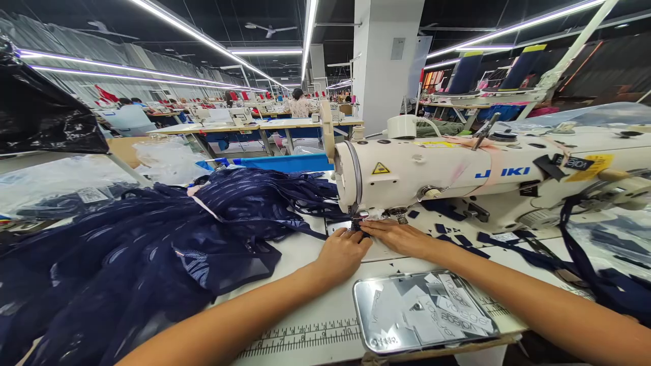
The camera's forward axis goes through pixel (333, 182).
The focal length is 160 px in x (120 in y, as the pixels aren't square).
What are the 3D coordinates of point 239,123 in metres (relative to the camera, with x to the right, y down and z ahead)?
(-1.022, -0.854, 1.747)

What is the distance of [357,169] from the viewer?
0.180m

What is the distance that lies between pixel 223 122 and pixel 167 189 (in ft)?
6.884

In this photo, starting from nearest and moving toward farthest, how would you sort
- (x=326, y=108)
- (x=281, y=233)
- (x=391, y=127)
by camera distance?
(x=326, y=108)
(x=391, y=127)
(x=281, y=233)

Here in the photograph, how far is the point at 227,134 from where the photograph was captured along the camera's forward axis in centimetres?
190.0

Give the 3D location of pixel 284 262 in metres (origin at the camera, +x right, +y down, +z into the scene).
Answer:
(-0.090, 0.191, 0.295)

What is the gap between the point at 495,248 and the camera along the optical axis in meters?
0.301

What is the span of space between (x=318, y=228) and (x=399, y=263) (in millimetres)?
176

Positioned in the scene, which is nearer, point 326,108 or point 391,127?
point 326,108

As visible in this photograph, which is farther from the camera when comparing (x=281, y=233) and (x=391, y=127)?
(x=281, y=233)

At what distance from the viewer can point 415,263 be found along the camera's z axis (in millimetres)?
279

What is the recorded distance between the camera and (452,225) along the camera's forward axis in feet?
1.160

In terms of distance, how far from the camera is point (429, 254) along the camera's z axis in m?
0.254

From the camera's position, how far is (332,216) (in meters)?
0.382

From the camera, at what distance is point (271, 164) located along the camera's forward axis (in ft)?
2.628

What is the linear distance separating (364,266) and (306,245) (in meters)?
0.123

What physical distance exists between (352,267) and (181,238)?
10.47 inches

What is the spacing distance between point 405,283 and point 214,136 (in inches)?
93.62

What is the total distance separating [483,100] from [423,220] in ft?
1.565

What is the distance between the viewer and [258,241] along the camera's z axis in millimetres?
332

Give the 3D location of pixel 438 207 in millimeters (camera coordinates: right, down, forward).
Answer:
(261, 79, 401)

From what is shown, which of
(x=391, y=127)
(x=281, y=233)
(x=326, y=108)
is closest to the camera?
(x=326, y=108)
